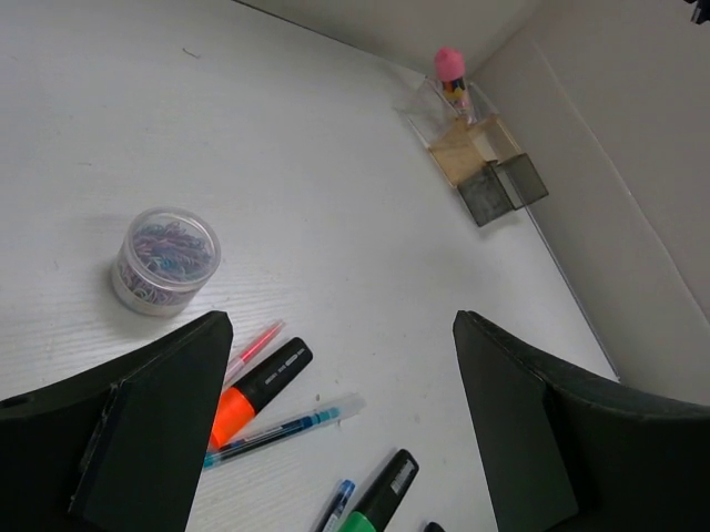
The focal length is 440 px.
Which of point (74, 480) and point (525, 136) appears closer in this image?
point (74, 480)

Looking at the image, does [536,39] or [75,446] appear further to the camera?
[536,39]

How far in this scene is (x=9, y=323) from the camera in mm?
247

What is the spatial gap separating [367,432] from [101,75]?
0.376m

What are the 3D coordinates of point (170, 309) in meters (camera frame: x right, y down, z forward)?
(-0.128, 0.026, 0.296)

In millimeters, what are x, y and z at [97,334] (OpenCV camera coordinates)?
(-165, 39, 272)

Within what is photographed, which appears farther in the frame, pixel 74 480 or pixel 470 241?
pixel 470 241

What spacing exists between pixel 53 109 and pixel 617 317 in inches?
32.75

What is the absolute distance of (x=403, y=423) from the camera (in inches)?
15.26

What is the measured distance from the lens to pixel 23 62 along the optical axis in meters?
0.327

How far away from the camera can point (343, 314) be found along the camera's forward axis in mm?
404

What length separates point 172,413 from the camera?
10.1 centimetres

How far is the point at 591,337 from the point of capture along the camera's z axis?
0.710 metres

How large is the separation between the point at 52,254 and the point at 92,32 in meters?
0.229

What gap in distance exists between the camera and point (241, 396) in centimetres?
29.1

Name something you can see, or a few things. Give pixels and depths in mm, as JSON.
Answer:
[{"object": "organiser", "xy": [501, 186], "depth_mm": 599}, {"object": "green highlighter", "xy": [383, 497], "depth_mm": 323}, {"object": "orange highlighter", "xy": [261, 388], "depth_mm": 302}, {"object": "thin pink pen", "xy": [253, 349], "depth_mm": 323}]

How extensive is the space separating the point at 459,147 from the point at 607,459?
61.4cm

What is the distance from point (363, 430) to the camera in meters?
0.359
